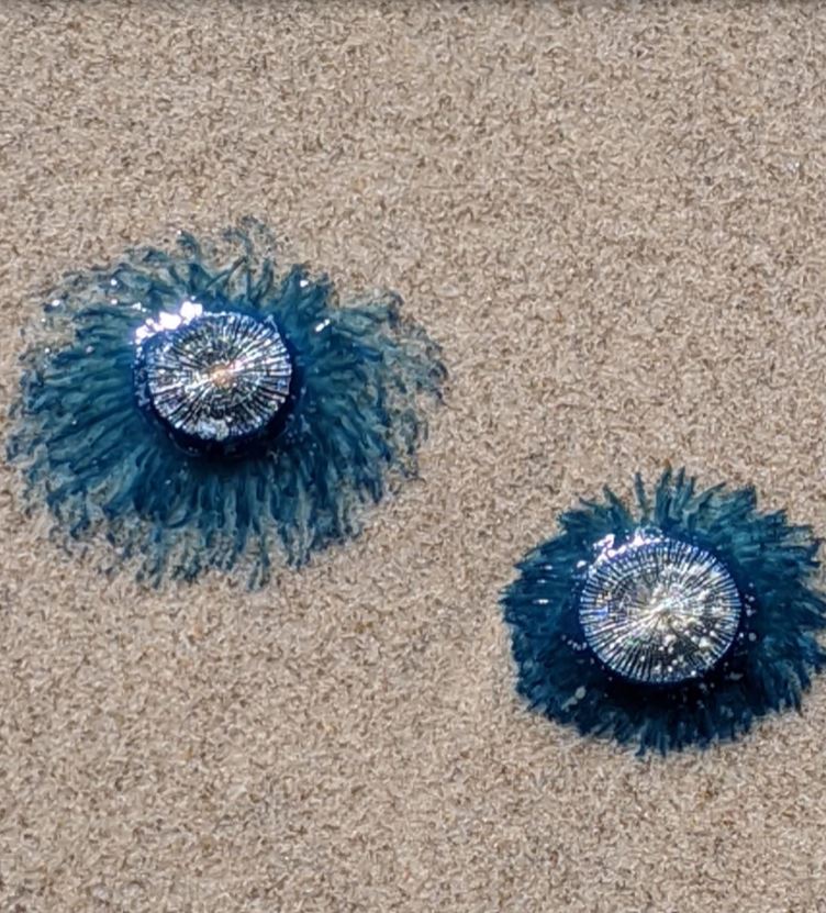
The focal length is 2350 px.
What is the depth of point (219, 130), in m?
0.278
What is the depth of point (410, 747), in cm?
27.5
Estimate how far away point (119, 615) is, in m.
0.274
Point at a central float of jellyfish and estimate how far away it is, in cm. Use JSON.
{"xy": [658, 609], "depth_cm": 26.6}
